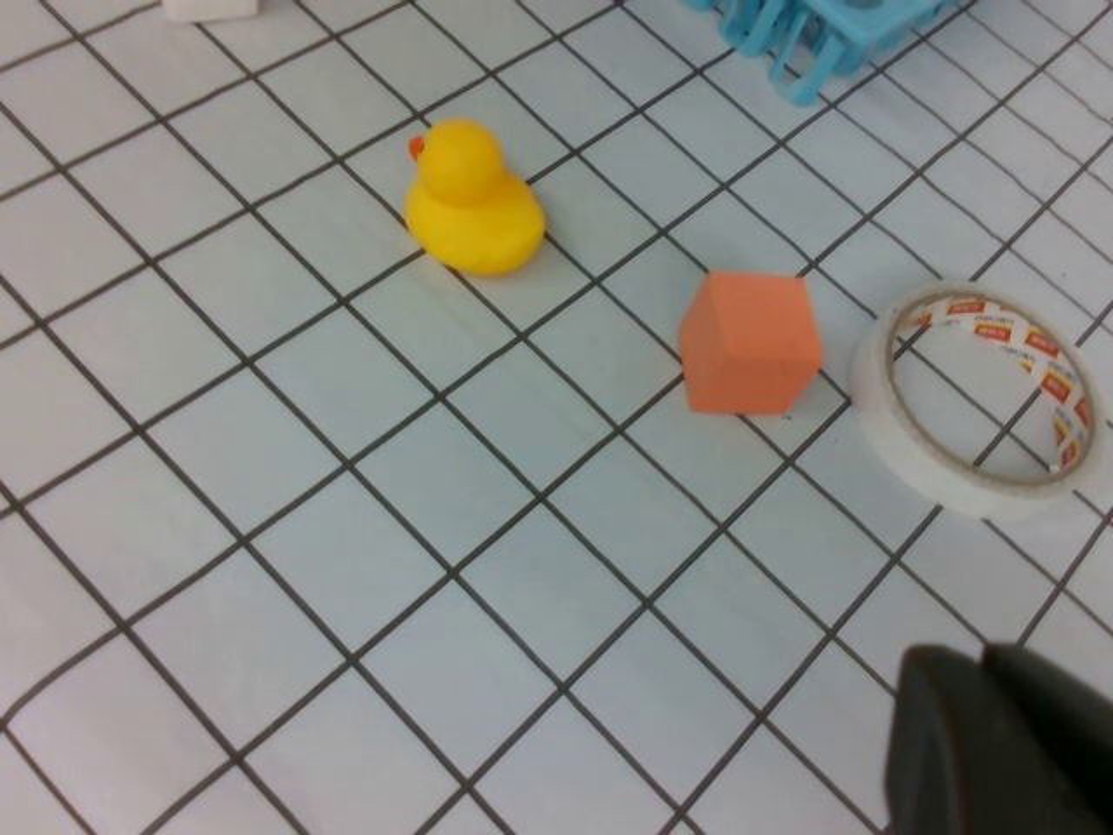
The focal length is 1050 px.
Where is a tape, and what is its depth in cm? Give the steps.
Location: (929, 468)
Edges: (917, 292), (1035, 512)
Span in the image = sqrt((1035 - 917)^2 + (512 - 292)^2) = 250 px
Real span ≈ 9.2 cm
Distance from the camera = focal length * real span / span in the image = 1050 * 9.2 / 250 = 38.6 cm
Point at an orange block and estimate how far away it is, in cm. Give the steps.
Location: (752, 348)
Edges: (751, 273), (751, 413)
Span in the image = 413 - 273 = 140 px
Real span ≈ 4.9 cm
Distance from the camera = focal length * real span / span in the image = 1050 * 4.9 / 140 = 36.8 cm
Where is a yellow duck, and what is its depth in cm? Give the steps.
Location: (473, 216)
Edges: (421, 137), (510, 271)
Span in the image = sqrt((510 - 421)^2 + (271 - 137)^2) = 161 px
Real span ≈ 5.5 cm
Distance from the camera = focal length * real span / span in the image = 1050 * 5.5 / 161 = 35.9 cm
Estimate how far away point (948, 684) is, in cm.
10.1
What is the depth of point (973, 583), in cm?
37.2
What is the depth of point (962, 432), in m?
0.403
